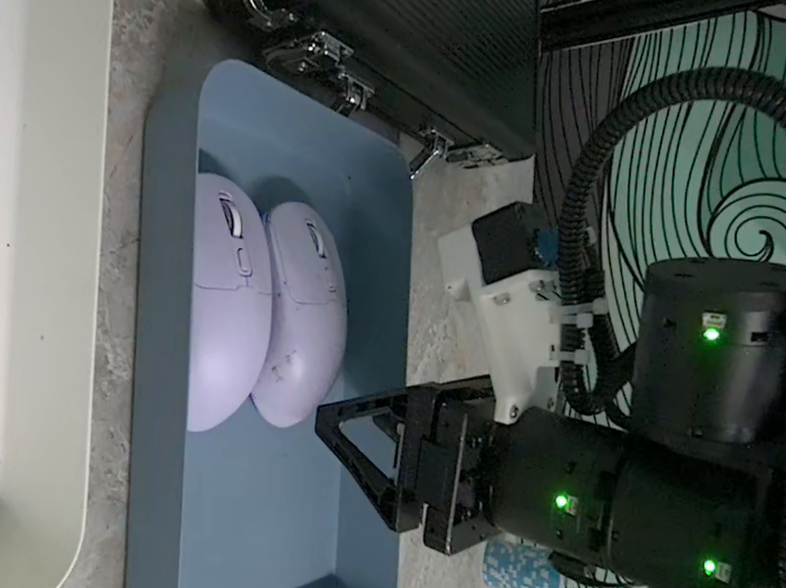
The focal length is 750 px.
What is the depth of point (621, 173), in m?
0.740
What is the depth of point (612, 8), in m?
0.721
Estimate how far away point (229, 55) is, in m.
0.371
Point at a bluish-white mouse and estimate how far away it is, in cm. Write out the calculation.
Pixel: (308, 337)
Endpoints: (294, 423), (311, 207)
Size in pixels = sqrt((311 - 294)^2 + (423 - 207)^2) = 217 px
True size: about 10.6 cm
Distance = focal length * true size / size in pixels = 750 * 10.6 / 217 = 36.6 cm
